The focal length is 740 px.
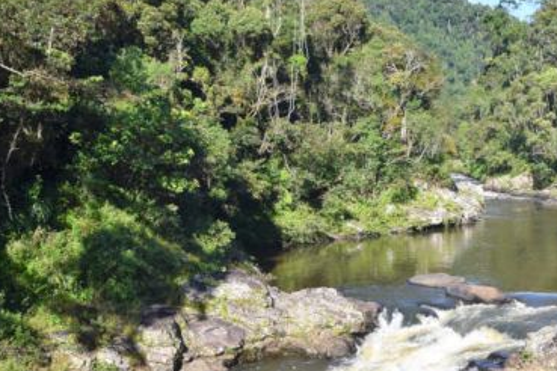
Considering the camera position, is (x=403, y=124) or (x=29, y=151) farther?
(x=403, y=124)

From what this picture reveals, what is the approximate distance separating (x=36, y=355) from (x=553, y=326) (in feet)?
46.8

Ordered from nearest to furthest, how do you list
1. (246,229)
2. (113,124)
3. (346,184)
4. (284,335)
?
1. (284,335)
2. (113,124)
3. (246,229)
4. (346,184)

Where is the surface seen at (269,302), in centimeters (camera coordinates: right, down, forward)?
(-29, 405, 2547)

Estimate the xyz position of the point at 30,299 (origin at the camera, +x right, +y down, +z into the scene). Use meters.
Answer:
(-6.92, 3.27, 21.83)

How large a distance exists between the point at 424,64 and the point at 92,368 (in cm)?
4984

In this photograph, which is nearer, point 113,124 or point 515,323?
point 515,323

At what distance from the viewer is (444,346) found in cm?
2326

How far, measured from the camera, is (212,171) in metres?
34.8

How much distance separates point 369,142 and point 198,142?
69.6 feet

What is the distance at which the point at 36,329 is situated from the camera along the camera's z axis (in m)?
20.8

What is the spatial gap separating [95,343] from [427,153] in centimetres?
4013

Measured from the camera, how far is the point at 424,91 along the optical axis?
6225cm

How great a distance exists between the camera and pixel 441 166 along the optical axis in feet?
188

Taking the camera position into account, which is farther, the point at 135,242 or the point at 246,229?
the point at 246,229

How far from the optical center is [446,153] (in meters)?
63.5

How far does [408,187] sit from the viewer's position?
52553 mm

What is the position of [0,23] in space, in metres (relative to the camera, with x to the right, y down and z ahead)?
(-7.22, -4.22, 21.17)

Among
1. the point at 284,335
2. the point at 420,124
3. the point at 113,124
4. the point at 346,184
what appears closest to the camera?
the point at 284,335

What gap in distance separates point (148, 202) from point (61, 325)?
28.6 feet

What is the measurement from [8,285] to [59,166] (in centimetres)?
696

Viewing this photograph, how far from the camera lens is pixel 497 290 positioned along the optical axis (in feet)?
95.4

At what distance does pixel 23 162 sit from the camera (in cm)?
2534
